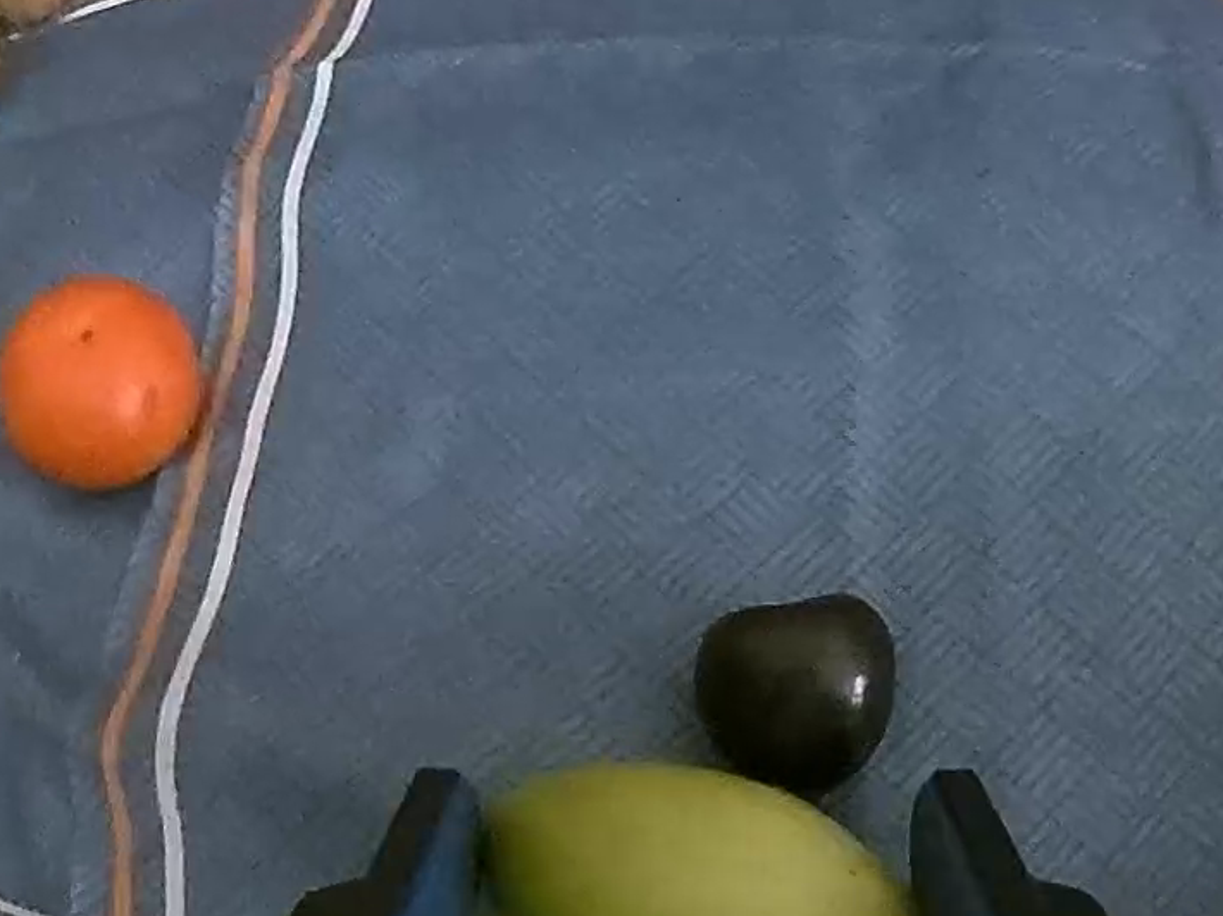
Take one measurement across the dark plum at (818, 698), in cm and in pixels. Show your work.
True size ~ 2.6 cm
Opposite edges: (699, 717), (896, 686)
Size in pixels = sqrt((896 - 699)**2 + (717 - 686)**2) = 199 px
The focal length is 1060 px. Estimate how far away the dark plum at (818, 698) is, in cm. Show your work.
Distance = focal length * true size / size in pixels = 1060 * 2.6 / 199 = 13.8 cm
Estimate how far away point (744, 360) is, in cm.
16.6
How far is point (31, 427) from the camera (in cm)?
15.1
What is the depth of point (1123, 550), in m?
0.15
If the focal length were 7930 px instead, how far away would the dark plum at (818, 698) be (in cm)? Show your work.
Distance = focal length * true size / size in pixels = 7930 * 2.6 / 199 = 103.6 cm
